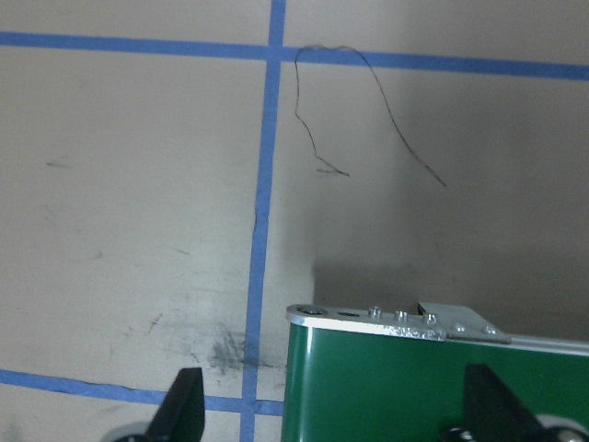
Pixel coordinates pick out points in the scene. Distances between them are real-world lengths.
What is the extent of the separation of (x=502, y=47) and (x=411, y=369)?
215 millimetres

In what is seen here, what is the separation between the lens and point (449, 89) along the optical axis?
284mm

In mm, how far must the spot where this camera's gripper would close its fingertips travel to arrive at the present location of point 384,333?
67

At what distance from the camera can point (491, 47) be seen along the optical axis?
0.924ft

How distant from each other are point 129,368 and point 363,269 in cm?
18.1

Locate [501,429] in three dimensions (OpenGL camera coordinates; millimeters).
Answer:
(57, -59, -119)

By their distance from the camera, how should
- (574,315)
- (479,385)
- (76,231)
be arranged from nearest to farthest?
(479,385), (574,315), (76,231)

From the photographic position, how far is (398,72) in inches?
11.27

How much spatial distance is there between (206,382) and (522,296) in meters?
0.224

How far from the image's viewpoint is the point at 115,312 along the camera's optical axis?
30.3cm

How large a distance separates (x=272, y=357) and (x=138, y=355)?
0.315 ft

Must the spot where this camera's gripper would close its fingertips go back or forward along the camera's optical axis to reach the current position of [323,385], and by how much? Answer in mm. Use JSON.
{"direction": "forward", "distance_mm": 65}

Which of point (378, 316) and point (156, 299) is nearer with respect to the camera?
point (378, 316)

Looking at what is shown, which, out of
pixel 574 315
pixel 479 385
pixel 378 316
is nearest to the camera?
pixel 479 385

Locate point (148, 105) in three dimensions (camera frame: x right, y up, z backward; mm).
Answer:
(-105, 80, -298)

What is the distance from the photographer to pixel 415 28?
0.285 m

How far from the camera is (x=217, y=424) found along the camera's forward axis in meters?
0.299

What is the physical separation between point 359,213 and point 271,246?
65mm

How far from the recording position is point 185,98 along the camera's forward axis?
0.971 feet

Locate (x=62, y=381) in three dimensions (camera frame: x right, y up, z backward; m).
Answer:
(-0.171, -0.117, -0.306)

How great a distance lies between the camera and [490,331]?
227mm

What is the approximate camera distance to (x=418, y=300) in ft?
0.946

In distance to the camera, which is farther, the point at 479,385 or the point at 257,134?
the point at 257,134

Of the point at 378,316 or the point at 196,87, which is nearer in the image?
the point at 378,316

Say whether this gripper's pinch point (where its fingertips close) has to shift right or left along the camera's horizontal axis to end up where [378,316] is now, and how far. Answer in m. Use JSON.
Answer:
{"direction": "right", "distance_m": 0.031}

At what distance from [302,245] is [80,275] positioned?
0.526 ft

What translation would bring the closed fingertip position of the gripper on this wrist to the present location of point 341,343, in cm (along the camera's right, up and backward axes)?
(1.1, -0.6, -6.3)
